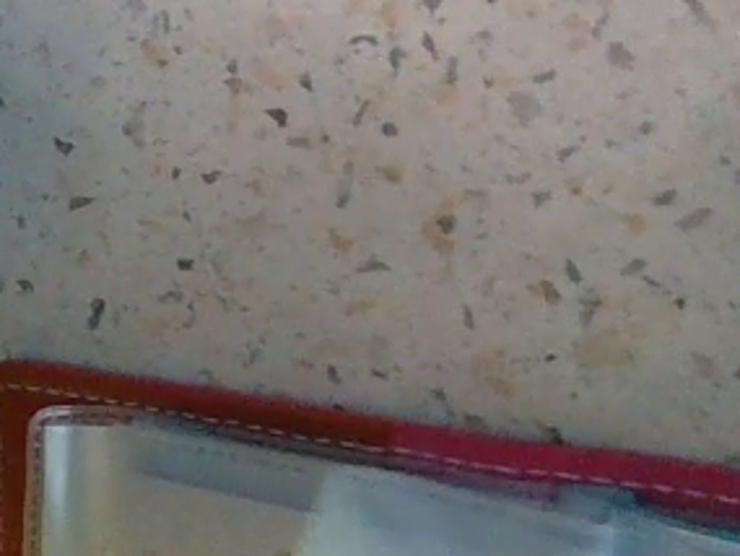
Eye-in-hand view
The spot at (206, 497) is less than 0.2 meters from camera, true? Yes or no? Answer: yes
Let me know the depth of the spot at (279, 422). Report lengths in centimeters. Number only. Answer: 12.0
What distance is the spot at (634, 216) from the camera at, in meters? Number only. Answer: 0.104
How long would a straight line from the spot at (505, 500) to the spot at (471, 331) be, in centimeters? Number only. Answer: 1.8
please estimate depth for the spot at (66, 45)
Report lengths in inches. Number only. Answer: 5.0
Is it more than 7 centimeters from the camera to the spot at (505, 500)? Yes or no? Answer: yes
